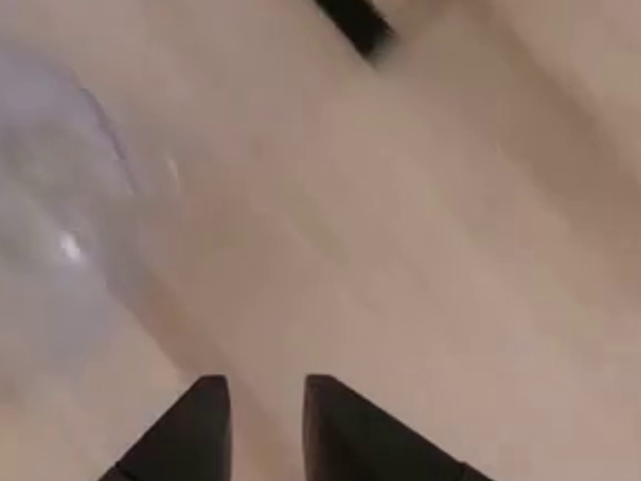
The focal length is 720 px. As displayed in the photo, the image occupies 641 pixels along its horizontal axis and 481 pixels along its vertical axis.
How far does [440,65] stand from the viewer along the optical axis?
0.223 metres

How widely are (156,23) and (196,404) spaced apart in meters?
0.157

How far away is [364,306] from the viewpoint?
229mm

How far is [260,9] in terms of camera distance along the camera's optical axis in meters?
0.218

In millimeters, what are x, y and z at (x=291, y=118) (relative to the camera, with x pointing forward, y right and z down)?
(222, -10, -37)

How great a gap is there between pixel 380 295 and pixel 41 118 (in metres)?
0.120

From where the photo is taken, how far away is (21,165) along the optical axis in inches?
8.60

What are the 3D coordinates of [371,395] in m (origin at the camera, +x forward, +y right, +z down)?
(0.232, 0.015, 0.049)

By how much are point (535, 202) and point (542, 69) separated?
39 mm

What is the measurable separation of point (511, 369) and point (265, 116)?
0.358ft

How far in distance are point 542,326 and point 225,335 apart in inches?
3.85

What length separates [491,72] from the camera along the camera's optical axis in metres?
0.223

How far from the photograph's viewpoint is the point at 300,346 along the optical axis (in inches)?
9.01

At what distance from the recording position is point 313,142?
0.223 meters

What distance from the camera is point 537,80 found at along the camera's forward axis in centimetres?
22.5

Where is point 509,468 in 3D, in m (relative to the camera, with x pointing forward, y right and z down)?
(0.236, 0.059, 0.073)

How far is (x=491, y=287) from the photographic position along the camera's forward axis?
0.755 ft

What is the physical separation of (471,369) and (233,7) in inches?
5.22
